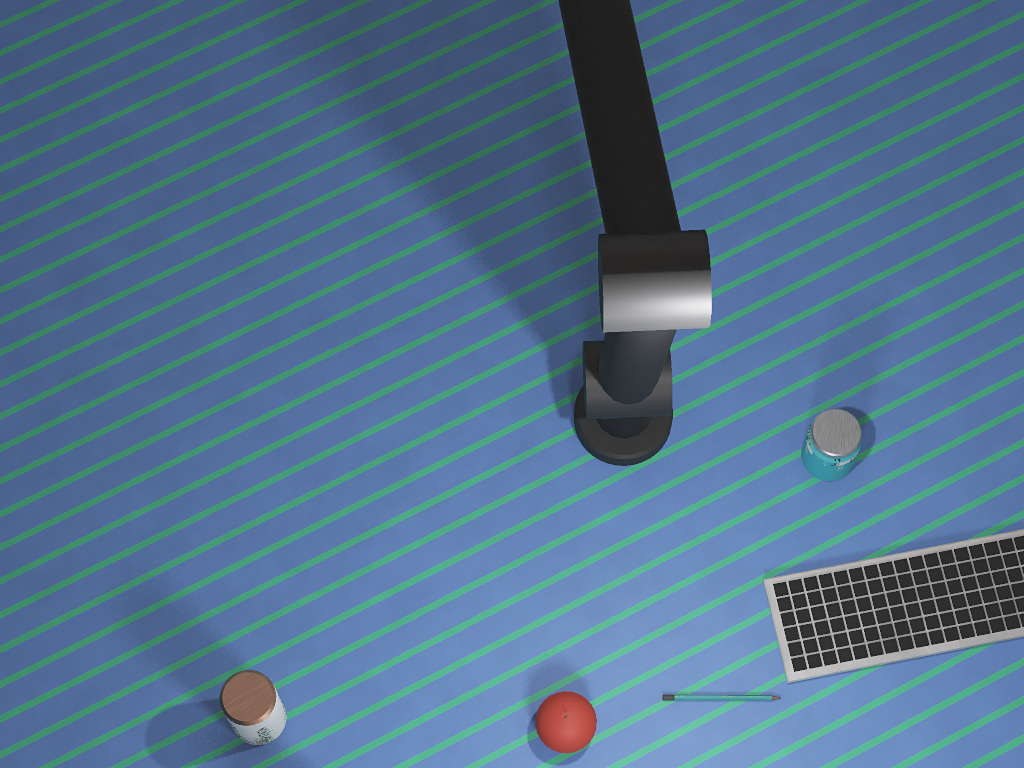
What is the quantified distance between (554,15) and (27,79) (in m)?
0.71

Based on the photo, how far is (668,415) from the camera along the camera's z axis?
9.067 feet

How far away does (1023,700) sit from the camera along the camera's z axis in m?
2.78

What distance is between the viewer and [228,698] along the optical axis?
8.750ft

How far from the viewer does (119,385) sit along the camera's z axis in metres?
2.93

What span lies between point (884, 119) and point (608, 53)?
84.3cm

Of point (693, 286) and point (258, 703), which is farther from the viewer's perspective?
point (258, 703)

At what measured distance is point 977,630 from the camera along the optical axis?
9.160ft

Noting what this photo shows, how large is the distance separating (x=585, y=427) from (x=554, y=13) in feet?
1.99

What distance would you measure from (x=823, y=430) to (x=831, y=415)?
0.02 metres

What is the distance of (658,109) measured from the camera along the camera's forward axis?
10.037 feet

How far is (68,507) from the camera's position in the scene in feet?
9.44

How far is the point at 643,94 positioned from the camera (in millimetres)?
2293

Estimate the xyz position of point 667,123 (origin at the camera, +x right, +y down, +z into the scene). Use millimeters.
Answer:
(206, -346, 3052)

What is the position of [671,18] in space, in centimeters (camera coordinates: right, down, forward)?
(21.5, -49.4, 310.7)

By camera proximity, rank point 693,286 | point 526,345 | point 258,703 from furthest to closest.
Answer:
1. point 526,345
2. point 258,703
3. point 693,286

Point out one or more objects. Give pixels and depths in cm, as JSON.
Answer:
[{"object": "keyboard", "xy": [899, 606], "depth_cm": 280.4}, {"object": "can", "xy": [253, 707], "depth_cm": 266.3}]

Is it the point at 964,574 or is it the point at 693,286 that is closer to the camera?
the point at 693,286
